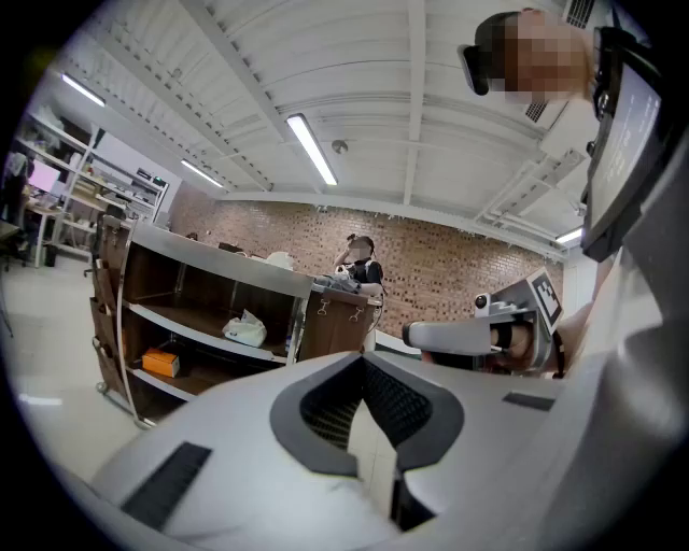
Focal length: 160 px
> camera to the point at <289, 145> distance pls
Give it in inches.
71.9in
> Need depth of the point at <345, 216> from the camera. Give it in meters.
2.757m
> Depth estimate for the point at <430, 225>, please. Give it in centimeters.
244.5cm
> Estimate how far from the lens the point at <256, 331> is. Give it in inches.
20.7in
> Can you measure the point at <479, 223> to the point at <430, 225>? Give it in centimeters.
85.6cm
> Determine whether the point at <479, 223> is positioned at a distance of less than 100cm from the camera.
nope
